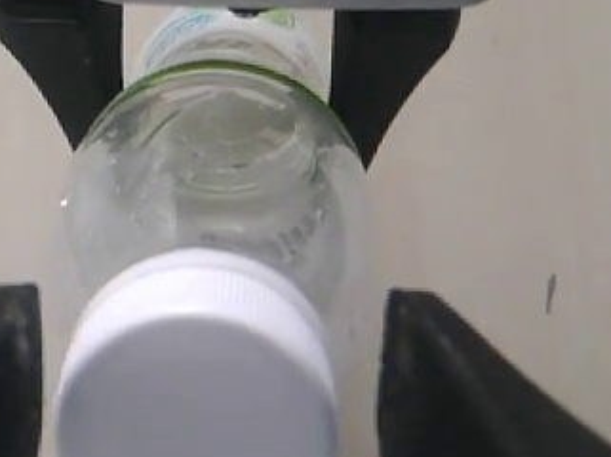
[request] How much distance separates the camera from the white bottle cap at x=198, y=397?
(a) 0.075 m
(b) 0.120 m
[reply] (b)
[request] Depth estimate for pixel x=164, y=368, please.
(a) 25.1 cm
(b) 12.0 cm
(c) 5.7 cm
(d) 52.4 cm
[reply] (b)
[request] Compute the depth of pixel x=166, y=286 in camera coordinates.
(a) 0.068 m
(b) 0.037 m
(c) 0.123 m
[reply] (c)
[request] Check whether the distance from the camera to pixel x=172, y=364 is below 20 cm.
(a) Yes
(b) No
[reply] (a)
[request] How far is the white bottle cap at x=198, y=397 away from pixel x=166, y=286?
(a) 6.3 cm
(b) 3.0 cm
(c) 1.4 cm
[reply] (c)
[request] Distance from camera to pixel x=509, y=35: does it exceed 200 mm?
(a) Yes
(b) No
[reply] (a)
